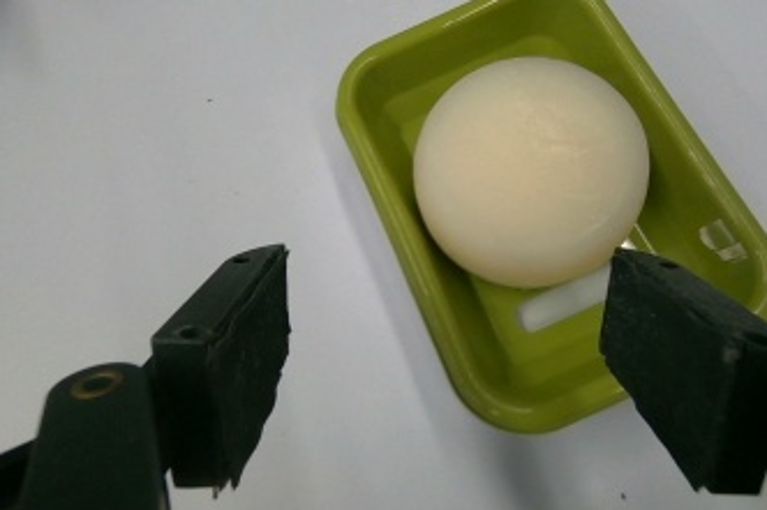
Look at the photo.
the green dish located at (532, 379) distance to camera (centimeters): 15.3
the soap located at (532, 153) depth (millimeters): 137
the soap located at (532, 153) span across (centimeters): 6.4
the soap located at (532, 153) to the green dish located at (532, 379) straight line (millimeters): 68
